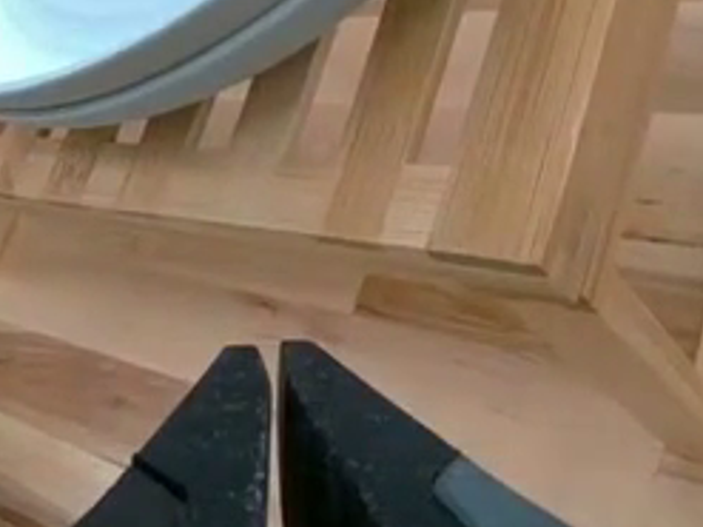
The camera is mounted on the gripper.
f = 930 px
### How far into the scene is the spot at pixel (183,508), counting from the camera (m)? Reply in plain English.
The camera is separated from the spot at pixel (183,508) by 0.066 m.

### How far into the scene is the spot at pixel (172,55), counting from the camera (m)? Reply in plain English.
The camera is separated from the spot at pixel (172,55) by 0.159 m.

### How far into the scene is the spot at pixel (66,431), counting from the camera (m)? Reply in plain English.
The camera is separated from the spot at pixel (66,431) by 0.420 m.

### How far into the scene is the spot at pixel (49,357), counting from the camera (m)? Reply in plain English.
The camera is separated from the spot at pixel (49,357) by 0.445 m.

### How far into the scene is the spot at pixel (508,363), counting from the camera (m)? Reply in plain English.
The camera is separated from the spot at pixel (508,363) by 0.331 m.

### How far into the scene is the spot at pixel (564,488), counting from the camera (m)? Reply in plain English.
The camera is separated from the spot at pixel (564,488) by 0.307 m.

